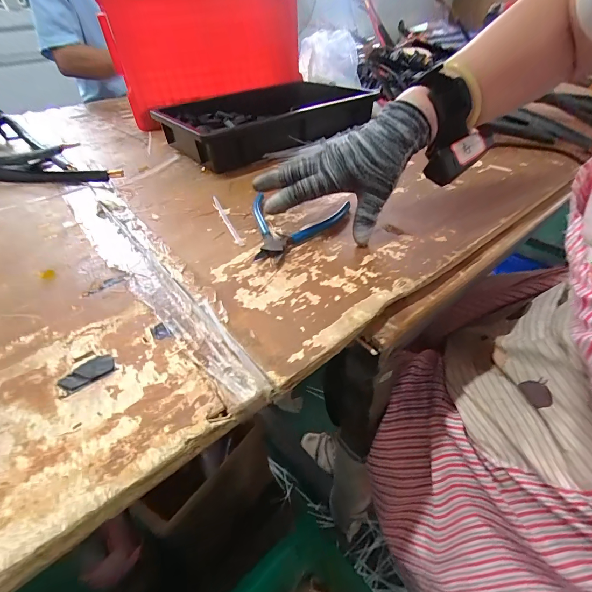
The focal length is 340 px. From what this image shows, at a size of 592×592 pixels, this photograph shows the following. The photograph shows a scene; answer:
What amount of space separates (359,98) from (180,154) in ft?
1.120

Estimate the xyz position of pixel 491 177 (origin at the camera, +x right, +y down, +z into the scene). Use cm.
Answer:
(27.0, -16.3, 46.3)

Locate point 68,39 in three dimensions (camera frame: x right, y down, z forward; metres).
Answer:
(-0.682, -0.768, 1.003)

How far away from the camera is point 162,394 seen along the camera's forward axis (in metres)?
0.220

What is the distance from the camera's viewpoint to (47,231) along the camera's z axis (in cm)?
40.6

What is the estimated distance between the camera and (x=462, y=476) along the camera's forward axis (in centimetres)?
35.0

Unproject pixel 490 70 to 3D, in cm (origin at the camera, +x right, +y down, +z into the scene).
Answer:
(18.5, -21.5, 31.9)

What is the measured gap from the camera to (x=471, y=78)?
319mm

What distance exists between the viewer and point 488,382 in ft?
1.238

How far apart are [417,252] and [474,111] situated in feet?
0.481

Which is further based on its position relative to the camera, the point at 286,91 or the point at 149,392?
the point at 286,91

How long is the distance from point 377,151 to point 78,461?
33.5 cm

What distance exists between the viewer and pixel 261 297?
301mm

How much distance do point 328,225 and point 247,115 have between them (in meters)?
0.438

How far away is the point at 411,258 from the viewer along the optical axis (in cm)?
33.4

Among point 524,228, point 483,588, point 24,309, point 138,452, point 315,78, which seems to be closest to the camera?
point 138,452

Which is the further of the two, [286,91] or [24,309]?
[286,91]

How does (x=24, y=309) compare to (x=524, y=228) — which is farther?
(x=524, y=228)

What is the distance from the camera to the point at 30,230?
0.414 metres

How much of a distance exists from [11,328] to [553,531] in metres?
0.498

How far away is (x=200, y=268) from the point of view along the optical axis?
13.38 inches

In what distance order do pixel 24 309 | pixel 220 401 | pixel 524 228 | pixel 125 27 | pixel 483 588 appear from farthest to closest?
pixel 125 27
pixel 524 228
pixel 483 588
pixel 24 309
pixel 220 401

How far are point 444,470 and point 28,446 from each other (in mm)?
366
